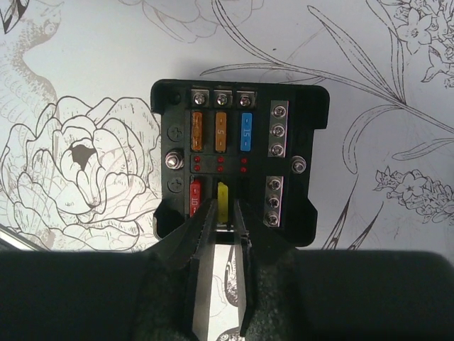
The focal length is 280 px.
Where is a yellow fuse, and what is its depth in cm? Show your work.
Position in the image: (223, 193)
Edge pixels: (222, 223), (223, 182)
Span in the image = √((223 - 222)² + (223 - 182)²) = 41 px
Actual span ≈ 2.4 cm
Depth = focal length · actual span / span in the image = 280 · 2.4 / 41 = 16.4 cm
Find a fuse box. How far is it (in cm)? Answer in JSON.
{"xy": [301, 141], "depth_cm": 15.1}
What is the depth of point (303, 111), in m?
0.14
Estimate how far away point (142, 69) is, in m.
0.17
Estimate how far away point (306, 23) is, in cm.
16.0
